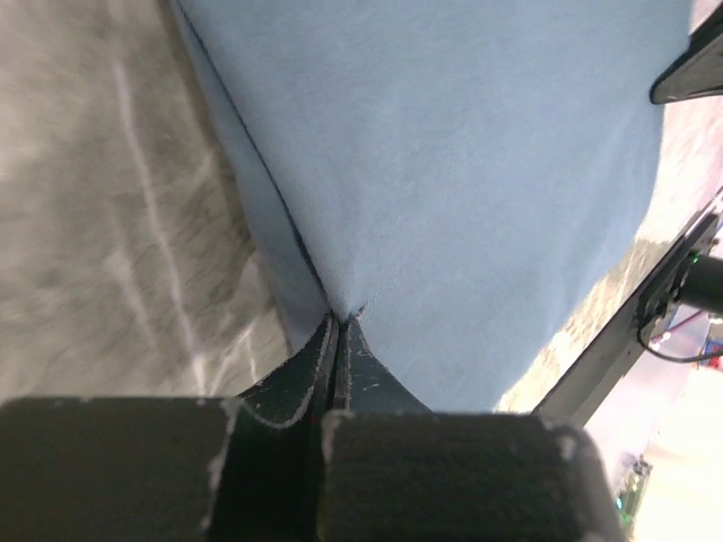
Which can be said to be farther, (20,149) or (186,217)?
(186,217)

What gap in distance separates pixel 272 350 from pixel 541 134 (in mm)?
159

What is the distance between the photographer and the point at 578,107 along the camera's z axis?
221mm

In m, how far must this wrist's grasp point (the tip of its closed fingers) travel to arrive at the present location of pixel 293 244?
0.033

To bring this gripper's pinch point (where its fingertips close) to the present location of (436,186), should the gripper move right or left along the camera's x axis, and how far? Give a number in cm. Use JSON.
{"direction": "right", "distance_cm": 3.7}

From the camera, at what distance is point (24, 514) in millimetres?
29

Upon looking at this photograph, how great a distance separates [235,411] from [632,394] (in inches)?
27.29

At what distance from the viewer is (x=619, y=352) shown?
479 mm

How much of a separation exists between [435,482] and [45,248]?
122 mm

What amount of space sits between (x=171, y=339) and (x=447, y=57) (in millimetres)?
142

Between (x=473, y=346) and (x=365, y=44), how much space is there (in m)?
0.142

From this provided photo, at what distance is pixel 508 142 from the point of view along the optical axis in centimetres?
19.8

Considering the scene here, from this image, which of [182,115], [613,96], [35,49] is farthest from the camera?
[613,96]

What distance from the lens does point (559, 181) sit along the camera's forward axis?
0.742 feet

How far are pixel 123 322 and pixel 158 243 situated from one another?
0.086ft

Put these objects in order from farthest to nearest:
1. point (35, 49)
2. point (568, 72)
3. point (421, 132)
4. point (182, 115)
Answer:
point (568, 72)
point (421, 132)
point (182, 115)
point (35, 49)

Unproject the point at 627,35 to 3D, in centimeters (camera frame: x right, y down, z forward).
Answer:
(13.6, -12.1, 22.3)

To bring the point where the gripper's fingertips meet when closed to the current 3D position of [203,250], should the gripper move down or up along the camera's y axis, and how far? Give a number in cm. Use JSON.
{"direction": "up", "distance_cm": 2.5}

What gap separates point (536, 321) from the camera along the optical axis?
247 mm

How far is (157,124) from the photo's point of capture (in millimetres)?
121

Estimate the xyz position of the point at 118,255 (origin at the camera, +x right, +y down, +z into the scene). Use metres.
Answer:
(-0.069, -0.005, 0.125)

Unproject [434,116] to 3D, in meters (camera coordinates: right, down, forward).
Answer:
(0.029, -0.060, 0.170)

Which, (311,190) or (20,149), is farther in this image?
(311,190)

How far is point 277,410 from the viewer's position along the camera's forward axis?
0.237 feet

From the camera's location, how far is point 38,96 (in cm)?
10.3

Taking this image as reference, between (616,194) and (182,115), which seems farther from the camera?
(616,194)

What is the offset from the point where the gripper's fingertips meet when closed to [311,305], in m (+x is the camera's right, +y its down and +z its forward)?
(-0.012, -0.006, 0.014)
